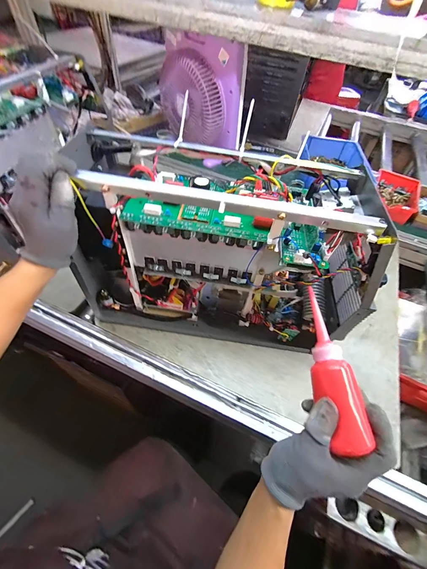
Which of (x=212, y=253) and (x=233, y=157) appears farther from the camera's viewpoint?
(x=212, y=253)

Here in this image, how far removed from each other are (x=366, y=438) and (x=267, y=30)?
802 mm

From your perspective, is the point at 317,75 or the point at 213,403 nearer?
the point at 213,403

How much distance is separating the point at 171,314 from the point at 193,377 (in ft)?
0.442

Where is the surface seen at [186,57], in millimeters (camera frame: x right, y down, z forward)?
(-75, -632, 718)

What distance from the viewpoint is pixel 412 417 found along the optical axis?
659 mm

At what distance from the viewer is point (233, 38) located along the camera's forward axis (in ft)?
2.050

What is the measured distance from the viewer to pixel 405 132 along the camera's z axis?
1.346 metres

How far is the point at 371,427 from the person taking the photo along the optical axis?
24.7 cm

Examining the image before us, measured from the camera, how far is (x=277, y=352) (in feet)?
1.677

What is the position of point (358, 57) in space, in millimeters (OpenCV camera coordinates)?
(312, -488, 553)

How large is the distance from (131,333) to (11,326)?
0.209 m

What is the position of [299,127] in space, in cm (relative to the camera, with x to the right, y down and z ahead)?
(39.4, -71.9, 118.3)

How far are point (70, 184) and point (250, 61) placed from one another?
1.021m

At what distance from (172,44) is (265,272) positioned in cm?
83.8

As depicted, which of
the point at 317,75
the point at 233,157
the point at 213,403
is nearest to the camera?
the point at 233,157

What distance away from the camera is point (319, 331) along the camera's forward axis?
0.290 m

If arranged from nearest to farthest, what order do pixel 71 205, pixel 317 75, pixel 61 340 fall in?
pixel 71 205 → pixel 61 340 → pixel 317 75

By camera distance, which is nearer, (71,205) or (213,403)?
(71,205)

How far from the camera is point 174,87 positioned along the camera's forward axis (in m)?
0.808

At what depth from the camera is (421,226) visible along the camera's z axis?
801 millimetres

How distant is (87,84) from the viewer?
64.7 centimetres

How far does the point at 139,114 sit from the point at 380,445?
117.0 cm
